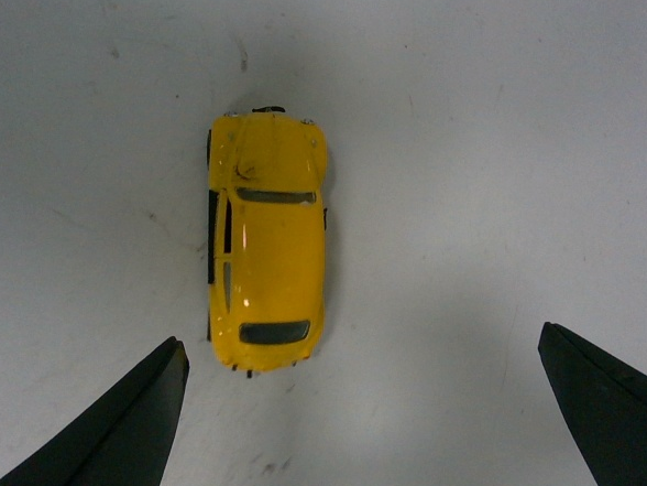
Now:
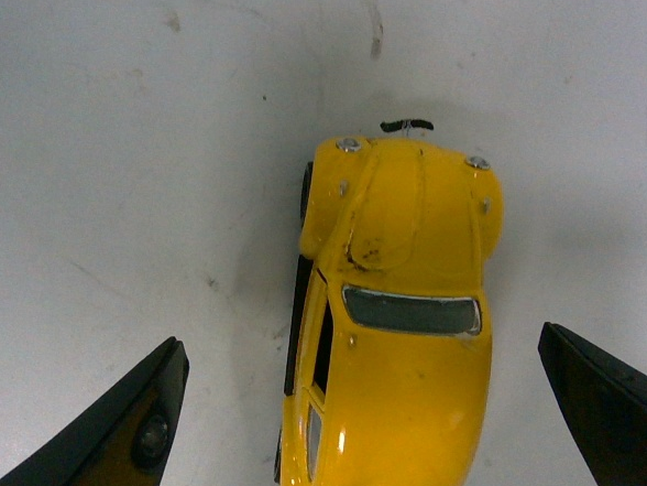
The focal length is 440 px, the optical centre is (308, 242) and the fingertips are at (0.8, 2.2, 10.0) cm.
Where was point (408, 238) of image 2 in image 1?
[271, 159]
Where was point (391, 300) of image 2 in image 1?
[264, 192]
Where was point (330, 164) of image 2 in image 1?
[221, 126]
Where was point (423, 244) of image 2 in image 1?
[279, 162]
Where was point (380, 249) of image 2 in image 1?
[255, 166]
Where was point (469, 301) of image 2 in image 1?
[309, 192]
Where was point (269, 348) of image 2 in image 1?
[194, 258]
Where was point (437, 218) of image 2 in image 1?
[286, 149]
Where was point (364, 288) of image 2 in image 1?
[248, 188]
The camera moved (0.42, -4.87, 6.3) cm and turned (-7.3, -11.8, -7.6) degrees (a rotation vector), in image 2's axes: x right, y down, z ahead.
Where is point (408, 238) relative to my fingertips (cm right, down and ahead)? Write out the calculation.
In image 1: (271, 159)
Lens distortion: small
With the camera's turn undone = (271, 159) rotated by (7.3, 11.8, 7.6) degrees = (378, 100)
Disparity in y = 100 - 238 = -138 px
Pixels from centre = 100 - 242 = -142 px
Depth = (focal length · move down - pixels from centre · move ahead) / disparity = (440 · (-4.87) - (-142) · 6.3) / (-138) = (-2142.8 - (-894.6)) / (-138) = -1248.2 / (-138) = 9.0 cm
Right of the camera = (x - centre x) · depth / focal length = (408 - 308) · 9.0 / 440 = 2.0 cm
Down from the camera = (y - centre y) · depth / focal length = (238 - 242) · 9.0 / 440 = -0.1 cm
Offset = (right, down, depth) - fingertips = (2.0, -0.1, 9.0) - (0.8, 2.2, 10.0) = (1.2, -2.3, -1.0) cm
Between the fingers? no
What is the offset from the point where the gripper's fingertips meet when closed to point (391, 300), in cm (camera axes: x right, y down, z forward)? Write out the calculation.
In image 1: (264, 192)
Lens distortion: small
With the camera's turn undone = (264, 192) rotated by (7.3, 11.8, 7.6) degrees = (366, 134)
Disparity in y = 134 - 300 = -166 px
Pixels from centre = 134 - 242 = -108 px
Depth = (focal length · move down - pixels from centre · move ahead) / disparity = (440 · (-4.87) - (-108) · 6.3) / (-166) = (-2142.8 - (-680.4)) / (-166) = -1462.4 / (-166) = 8.8 cm
Right of the camera = (x - centre x) · depth / focal length = (391 - 308) · 8.8 / 440 = 1.7 cm
Down from the camera = (y - centre y) · depth / focal length = (300 - 242) · 8.8 / 440 = 1.2 cm
Offset = (right, down, depth) - fingertips = (1.7, 1.2, 8.8) - (0.8, 2.2, 10.0) = (0.9, -1.0, -1.2) cm
Between the fingers? maybe
